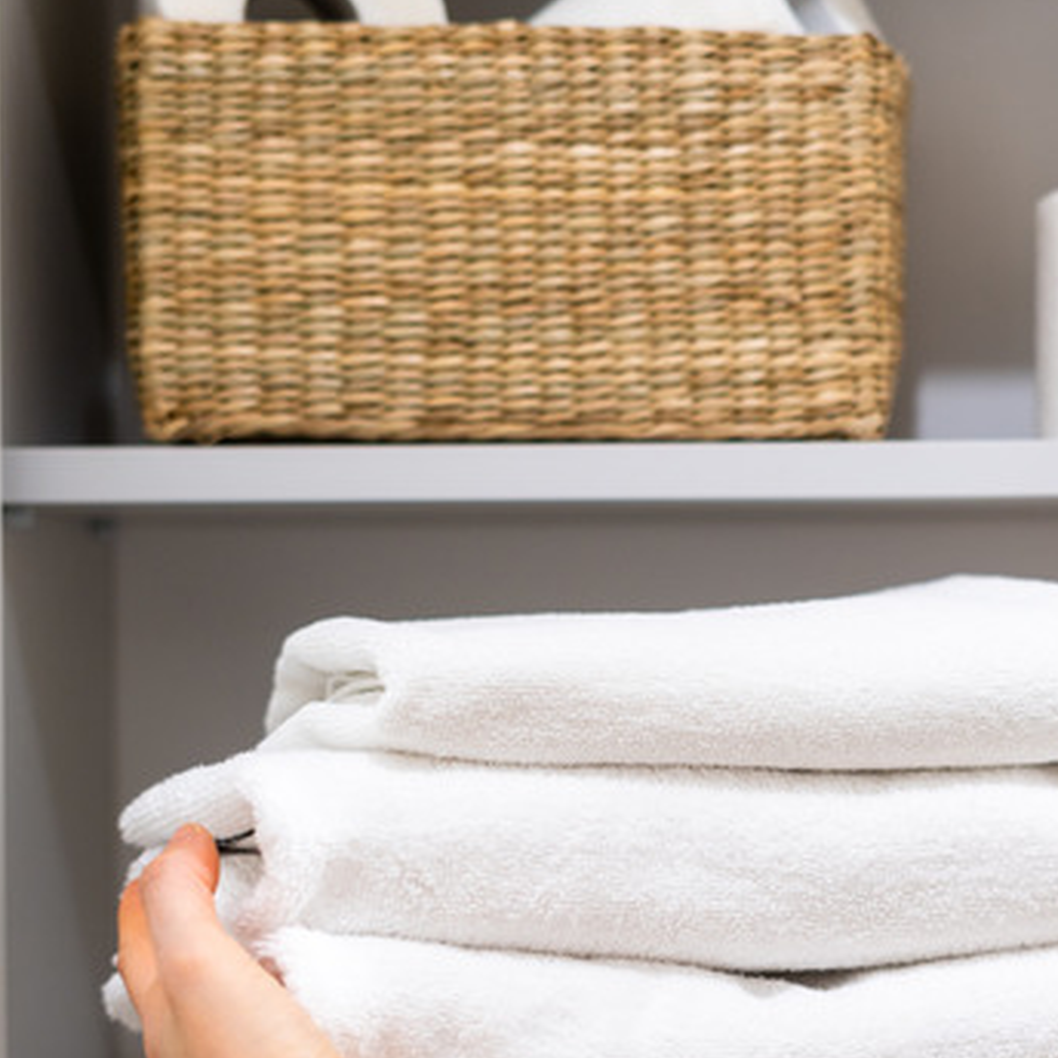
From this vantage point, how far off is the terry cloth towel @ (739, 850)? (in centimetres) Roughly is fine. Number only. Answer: 107
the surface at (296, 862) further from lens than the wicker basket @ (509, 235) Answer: No
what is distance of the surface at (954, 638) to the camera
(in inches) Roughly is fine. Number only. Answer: 43
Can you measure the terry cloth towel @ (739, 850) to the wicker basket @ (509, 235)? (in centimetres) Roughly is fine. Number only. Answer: 26
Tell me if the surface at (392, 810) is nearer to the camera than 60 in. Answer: Yes
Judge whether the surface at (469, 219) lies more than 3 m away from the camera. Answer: No
